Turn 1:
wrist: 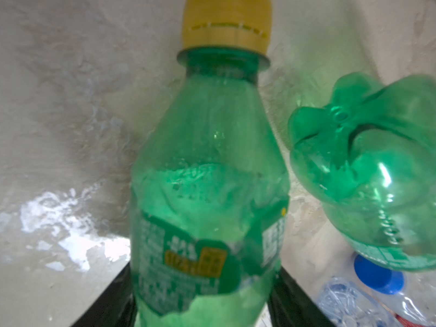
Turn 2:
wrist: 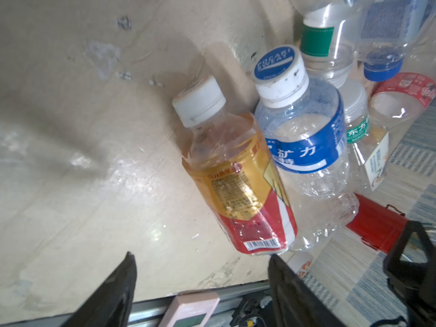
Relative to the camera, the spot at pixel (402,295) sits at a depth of 27.4 centimeters.
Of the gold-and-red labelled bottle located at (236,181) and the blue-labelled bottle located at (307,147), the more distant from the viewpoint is the blue-labelled bottle.
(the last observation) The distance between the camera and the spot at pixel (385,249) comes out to 45.5 centimeters.
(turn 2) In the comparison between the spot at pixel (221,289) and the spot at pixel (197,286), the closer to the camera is the spot at pixel (197,286).
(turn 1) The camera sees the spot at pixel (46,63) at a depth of 6.5 centimeters.
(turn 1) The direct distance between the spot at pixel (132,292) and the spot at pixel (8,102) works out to 8.9 centimeters.
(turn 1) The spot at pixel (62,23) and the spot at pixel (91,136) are 4.1 centimeters apart.
